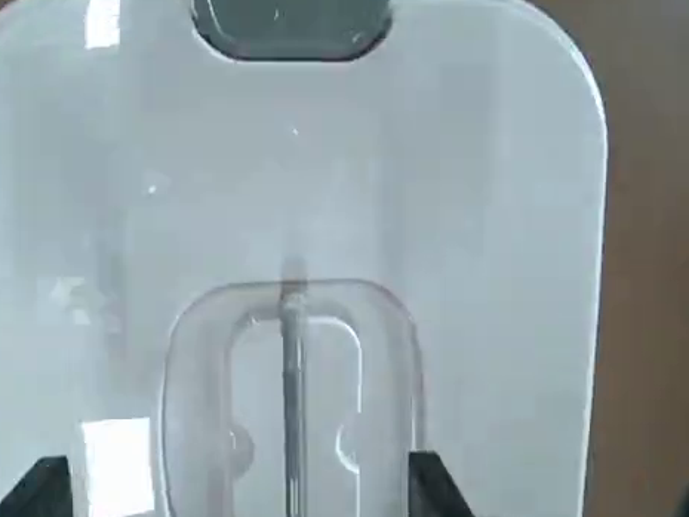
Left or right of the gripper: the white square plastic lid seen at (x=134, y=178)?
I'd say left.
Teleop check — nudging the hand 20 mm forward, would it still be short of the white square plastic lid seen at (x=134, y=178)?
yes
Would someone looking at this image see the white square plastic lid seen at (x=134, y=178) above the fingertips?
Yes.
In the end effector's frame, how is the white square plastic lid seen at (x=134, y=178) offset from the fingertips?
Go 38 mm to the left, 76 mm up and 40 mm forward.
